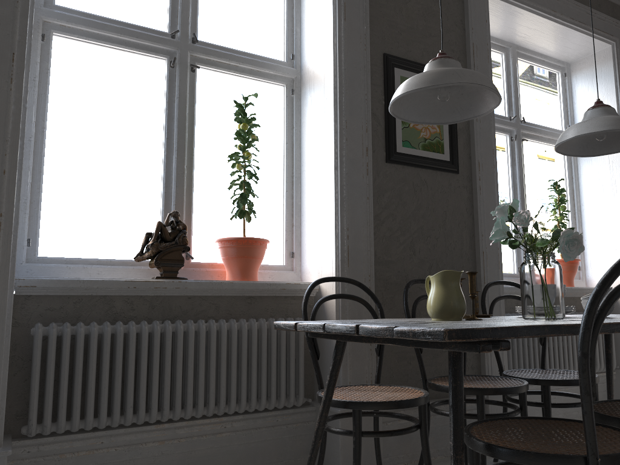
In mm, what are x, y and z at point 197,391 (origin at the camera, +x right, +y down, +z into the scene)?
(-596, 699, 2358)

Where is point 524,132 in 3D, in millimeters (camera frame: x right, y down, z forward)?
(1458, -763, 4083)

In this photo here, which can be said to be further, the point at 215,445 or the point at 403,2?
the point at 403,2

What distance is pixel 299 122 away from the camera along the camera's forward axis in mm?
3049

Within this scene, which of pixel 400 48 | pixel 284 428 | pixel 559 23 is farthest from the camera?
pixel 559 23

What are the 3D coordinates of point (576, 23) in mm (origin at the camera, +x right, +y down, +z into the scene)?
(1770, -1520, 3898)

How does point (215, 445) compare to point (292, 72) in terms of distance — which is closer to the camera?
point (215, 445)

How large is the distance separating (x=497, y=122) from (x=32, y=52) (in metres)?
2.96

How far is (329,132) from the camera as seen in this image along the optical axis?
109 inches

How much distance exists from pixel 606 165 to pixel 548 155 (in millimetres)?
6129

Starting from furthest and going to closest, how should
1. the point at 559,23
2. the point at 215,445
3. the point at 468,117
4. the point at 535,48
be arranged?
1. the point at 535,48
2. the point at 559,23
3. the point at 215,445
4. the point at 468,117

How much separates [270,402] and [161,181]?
1.20 meters

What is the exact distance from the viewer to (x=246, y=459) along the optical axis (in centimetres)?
248

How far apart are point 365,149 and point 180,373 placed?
4.61 feet

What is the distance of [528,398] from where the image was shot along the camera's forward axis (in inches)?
137

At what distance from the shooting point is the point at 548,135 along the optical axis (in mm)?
4194

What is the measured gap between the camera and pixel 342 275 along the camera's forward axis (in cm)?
261

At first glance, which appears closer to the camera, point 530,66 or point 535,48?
point 535,48

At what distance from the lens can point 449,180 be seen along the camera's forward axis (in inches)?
122

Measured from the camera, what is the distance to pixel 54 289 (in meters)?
2.15

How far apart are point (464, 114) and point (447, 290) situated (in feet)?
2.17

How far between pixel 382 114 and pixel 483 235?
0.93 meters

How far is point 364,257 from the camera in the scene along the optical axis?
2.68m
